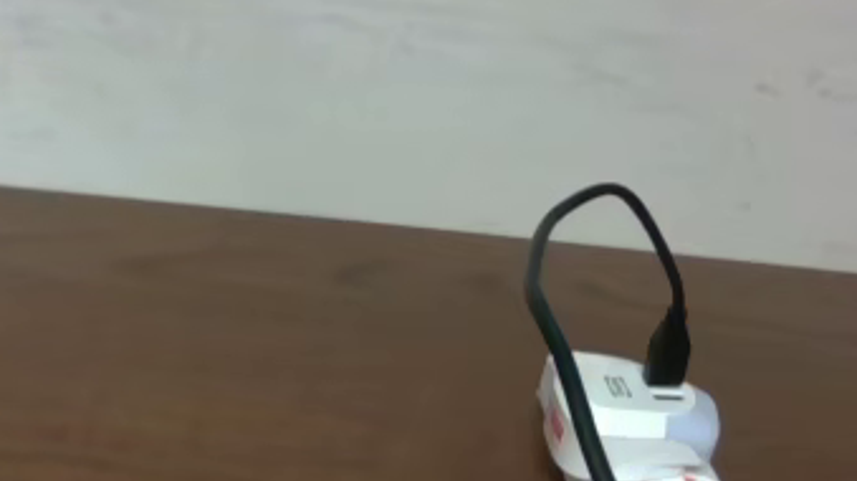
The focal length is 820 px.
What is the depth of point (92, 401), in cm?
39.7
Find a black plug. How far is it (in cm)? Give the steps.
Location: (671, 340)
Opposite edges: (662, 385), (675, 305)
Size in pixels = sqrt((675 - 662)^2 + (385 - 305)^2) = 81 px
Real size ≈ 3.5 cm
Distance from the camera = focal length * real size / size in pixels = 820 * 3.5 / 81 = 35.4 cm
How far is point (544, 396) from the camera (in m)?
0.393
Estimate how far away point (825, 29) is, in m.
0.550
